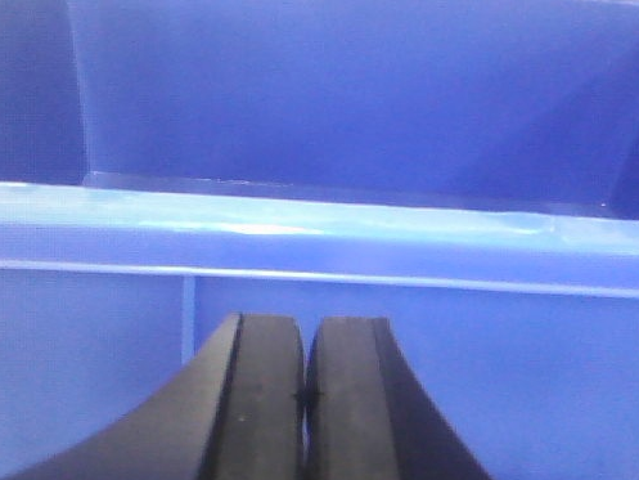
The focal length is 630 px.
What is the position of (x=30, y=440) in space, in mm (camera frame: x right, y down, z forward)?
(-101, 70, 222)

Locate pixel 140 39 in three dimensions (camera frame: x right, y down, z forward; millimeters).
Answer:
(-130, -146, 451)

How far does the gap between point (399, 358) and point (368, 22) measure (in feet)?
1.29

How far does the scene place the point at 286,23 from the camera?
1.483ft

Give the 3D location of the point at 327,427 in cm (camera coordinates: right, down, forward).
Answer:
(0.1, 2.5, 8.6)

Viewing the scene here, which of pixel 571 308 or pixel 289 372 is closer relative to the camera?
pixel 289 372

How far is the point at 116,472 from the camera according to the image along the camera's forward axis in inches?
2.65

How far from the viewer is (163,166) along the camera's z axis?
0.51 m

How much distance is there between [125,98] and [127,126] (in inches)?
0.95

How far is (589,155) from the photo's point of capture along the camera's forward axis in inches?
21.01

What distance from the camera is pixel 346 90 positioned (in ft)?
1.58

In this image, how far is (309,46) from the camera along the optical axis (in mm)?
461

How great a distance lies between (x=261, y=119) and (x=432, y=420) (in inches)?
16.61

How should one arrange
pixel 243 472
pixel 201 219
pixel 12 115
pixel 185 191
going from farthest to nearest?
pixel 185 191, pixel 12 115, pixel 201 219, pixel 243 472

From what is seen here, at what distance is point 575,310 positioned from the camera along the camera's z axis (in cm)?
20.1

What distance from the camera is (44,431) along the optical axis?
0.22m

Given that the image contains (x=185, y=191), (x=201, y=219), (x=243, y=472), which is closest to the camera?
(x=243, y=472)

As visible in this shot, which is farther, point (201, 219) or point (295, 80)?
point (295, 80)

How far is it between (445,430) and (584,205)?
0.51 meters

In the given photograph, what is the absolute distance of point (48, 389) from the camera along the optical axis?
0.21m

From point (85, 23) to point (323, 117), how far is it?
0.19 meters

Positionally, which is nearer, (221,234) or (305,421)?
(305,421)

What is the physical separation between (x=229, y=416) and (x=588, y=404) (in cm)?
17.6
